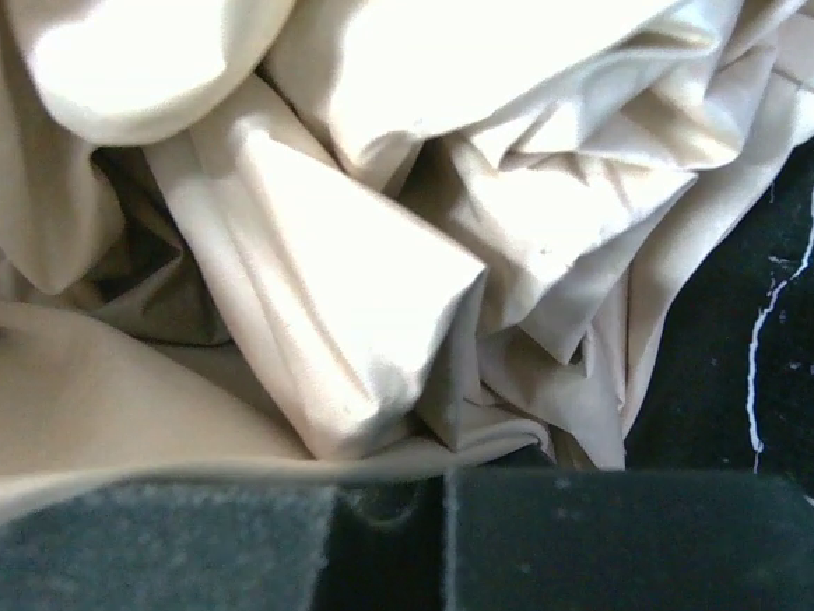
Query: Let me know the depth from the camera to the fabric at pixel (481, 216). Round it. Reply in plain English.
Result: The camera is 7 centimetres from the fabric at pixel (481, 216).
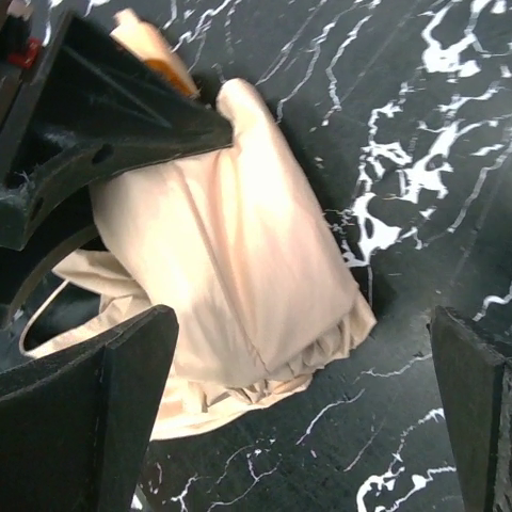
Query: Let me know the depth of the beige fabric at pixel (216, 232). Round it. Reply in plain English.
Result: The camera is 18 centimetres from the beige fabric at pixel (216, 232).
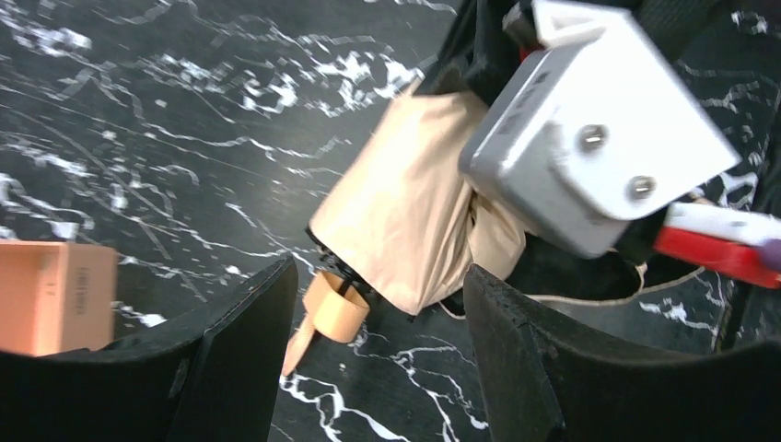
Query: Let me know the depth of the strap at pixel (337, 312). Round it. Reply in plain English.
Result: The camera is 22 centimetres from the strap at pixel (337, 312).
